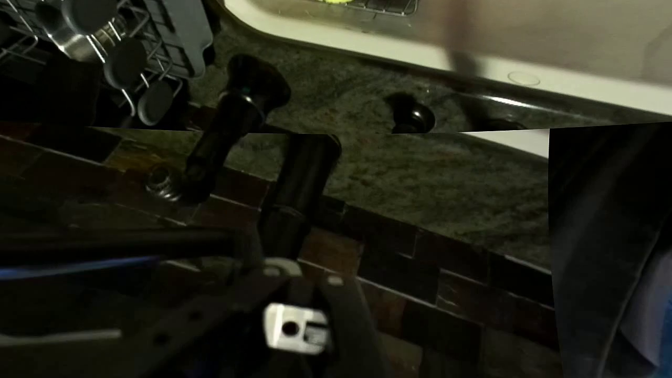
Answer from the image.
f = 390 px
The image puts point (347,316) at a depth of 9 centimeters.
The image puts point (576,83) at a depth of 36 centimeters.
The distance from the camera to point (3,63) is 57 centimeters.
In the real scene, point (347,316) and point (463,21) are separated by 42 centimeters, point to point.
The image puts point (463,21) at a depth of 42 centimeters.
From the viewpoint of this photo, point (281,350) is 11 centimeters away.
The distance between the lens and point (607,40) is 38 centimeters.
